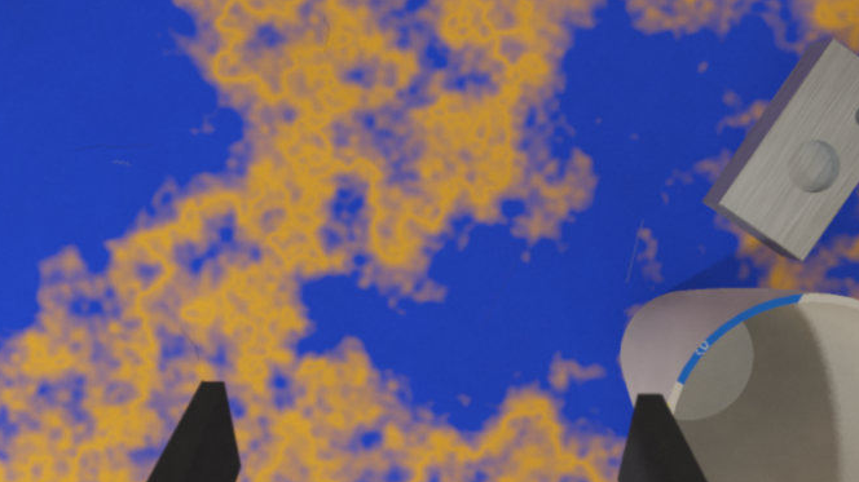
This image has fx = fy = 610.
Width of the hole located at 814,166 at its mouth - 1.9cm
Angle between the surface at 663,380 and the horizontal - 82 degrees
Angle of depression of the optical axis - 81 degrees
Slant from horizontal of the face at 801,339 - 77 degrees
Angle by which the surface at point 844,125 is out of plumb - 90 degrees
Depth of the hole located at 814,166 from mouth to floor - 0.4cm
